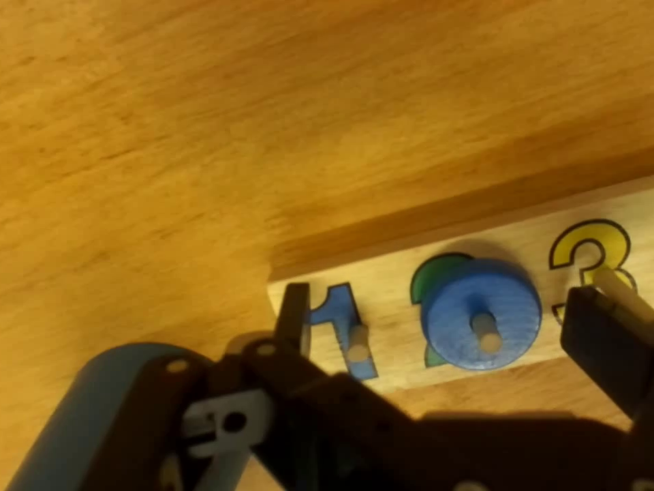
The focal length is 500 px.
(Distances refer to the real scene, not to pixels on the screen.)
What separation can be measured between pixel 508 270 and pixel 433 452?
0.093 metres

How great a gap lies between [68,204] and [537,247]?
6.17 inches

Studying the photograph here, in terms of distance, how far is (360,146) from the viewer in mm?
159

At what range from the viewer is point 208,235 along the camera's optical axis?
175 mm

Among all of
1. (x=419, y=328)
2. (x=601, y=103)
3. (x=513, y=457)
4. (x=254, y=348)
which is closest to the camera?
(x=513, y=457)

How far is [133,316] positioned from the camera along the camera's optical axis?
0.190 meters

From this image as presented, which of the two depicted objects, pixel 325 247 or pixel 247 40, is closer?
pixel 247 40

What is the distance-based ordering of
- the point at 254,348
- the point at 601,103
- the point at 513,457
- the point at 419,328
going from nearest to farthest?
1. the point at 513,457
2. the point at 254,348
3. the point at 601,103
4. the point at 419,328

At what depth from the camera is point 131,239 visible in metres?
0.178

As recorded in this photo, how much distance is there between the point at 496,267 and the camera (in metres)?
0.154

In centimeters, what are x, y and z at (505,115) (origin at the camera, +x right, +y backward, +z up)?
(5.5, -15.2, 4.0)

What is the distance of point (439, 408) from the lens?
0.197 m

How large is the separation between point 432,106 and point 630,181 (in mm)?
68

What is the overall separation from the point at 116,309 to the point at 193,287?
0.032 m

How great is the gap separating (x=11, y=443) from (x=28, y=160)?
12.8 cm

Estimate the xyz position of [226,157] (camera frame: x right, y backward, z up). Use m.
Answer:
(-0.032, -0.164, 0.029)

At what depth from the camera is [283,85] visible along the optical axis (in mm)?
154

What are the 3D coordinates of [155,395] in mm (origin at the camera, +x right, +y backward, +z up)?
(-33, -99, -29)

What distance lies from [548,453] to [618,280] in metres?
0.090

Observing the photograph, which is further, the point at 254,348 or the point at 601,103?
the point at 601,103

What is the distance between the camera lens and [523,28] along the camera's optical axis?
0.142m

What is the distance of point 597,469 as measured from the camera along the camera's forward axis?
0.081 m

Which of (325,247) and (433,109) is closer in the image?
(433,109)
